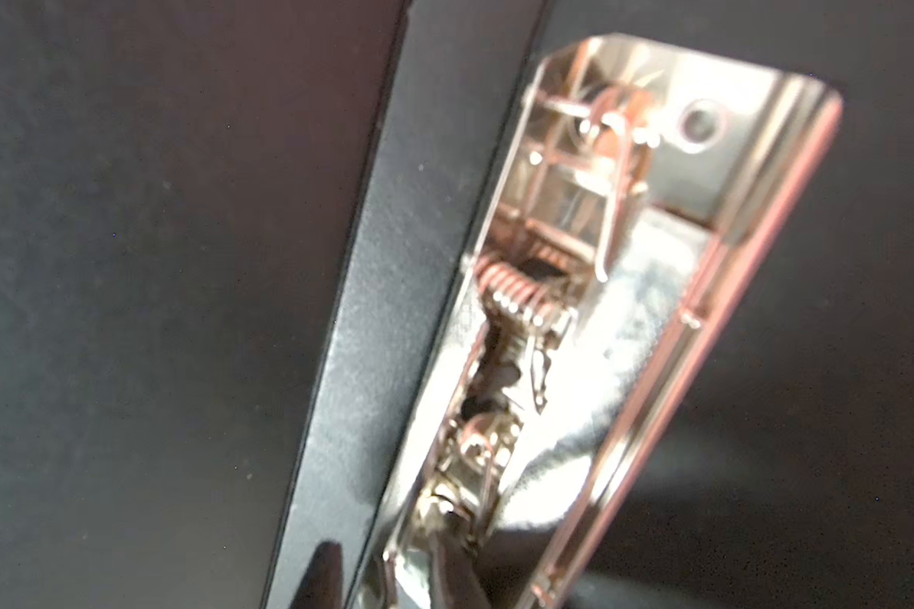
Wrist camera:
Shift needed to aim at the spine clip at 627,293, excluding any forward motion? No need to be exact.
0.04 meters to the right, 0.05 meters up
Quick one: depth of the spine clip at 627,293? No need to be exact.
about 0.07 meters
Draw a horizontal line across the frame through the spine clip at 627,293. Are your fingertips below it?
yes
